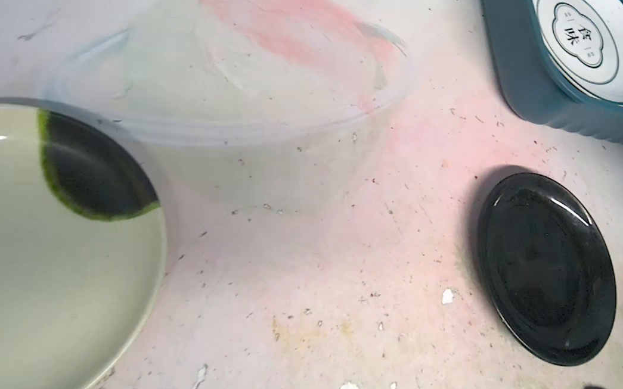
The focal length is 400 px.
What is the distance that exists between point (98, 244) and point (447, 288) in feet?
0.760

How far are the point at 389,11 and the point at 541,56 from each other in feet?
0.482

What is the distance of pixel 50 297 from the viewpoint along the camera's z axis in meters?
0.238

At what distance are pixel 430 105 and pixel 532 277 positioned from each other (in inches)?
6.57

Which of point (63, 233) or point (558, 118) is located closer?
point (63, 233)

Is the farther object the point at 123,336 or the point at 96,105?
the point at 96,105

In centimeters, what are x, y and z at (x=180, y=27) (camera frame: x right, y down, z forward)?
(-9.1, -11.4, 30.7)

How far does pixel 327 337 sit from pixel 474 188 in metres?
0.177

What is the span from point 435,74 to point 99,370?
0.322 meters

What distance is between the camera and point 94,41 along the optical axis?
0.944 feet

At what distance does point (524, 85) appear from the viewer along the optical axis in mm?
341

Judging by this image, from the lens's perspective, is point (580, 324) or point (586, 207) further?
point (586, 207)

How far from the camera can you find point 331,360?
262 mm

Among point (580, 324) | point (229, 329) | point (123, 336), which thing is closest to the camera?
point (123, 336)

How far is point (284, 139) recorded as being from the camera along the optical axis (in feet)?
0.990

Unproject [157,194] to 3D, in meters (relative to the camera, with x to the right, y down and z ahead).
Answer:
(-0.084, -0.001, 0.249)

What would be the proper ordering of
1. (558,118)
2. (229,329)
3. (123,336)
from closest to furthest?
(123,336), (229,329), (558,118)

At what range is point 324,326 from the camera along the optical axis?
0.267 m

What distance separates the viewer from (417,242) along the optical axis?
30.6 cm

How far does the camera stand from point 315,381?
256mm

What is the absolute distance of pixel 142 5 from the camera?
0.305 metres

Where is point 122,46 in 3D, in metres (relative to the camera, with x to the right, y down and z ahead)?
(-0.123, -0.094, 0.292)

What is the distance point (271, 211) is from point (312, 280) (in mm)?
51
